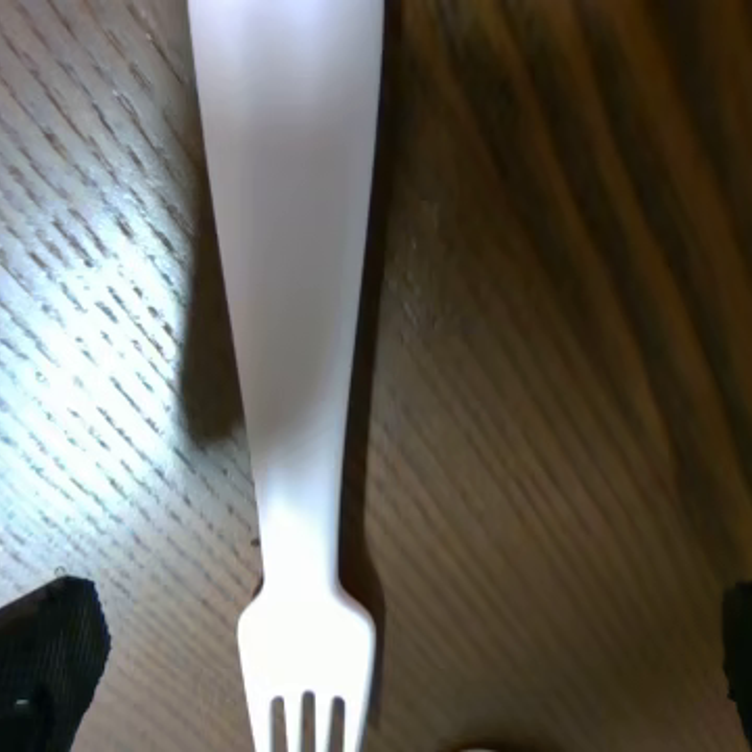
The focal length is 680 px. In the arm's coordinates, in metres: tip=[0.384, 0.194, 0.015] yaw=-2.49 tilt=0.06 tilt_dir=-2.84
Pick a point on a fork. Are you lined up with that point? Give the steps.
Fork: pixel (287, 53)
Where the gripper would land: (393, 499)
Error right in the picture ≈ -0.014 m
Error up in the picture ≈ 0.071 m
Picture right, in the arm's axes = (cos(yaw), sin(yaw)) = (cos(-2.49), sin(-2.49)) = (-0.795, -0.606)
Picture up, in the arm's axes = (-sin(yaw), cos(yaw)) = (0.606, -0.795)
Move = error right × picture right + error up × picture up = -0.014 × (-0.795, -0.606) + 0.071 × (0.606, -0.795) = (0.054, -0.048) m
New position = tip + move = (0.384, 0.194) + (0.054, -0.048) = (0.438, 0.146) m
Distance to move = √(0.054² + (-0.048)²) = 0.072 m
Lined up (within 0.02 m)? 0.072 ≥ 0.02, so no
